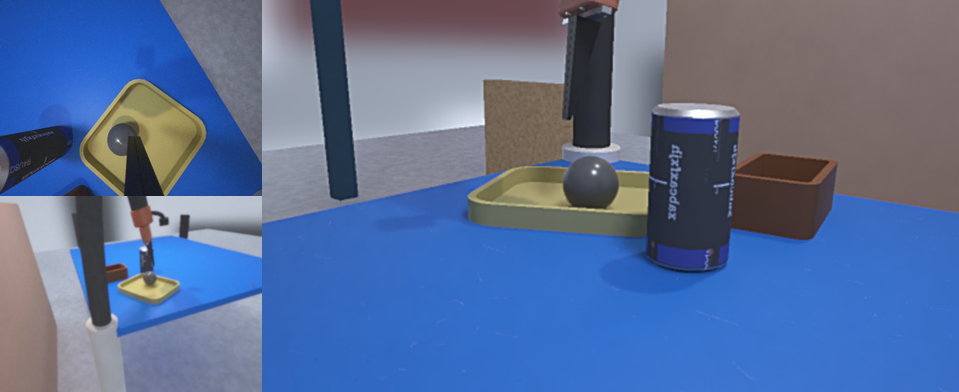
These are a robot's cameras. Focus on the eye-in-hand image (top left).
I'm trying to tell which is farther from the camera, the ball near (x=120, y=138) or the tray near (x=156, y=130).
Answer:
The tray.
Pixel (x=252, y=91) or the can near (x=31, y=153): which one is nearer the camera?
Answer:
The can near (x=31, y=153).
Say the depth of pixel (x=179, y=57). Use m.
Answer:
0.241 m.
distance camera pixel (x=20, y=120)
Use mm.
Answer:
244 mm.
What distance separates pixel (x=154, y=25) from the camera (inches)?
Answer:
10.0 in.
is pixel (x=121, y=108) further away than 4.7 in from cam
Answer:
Yes.
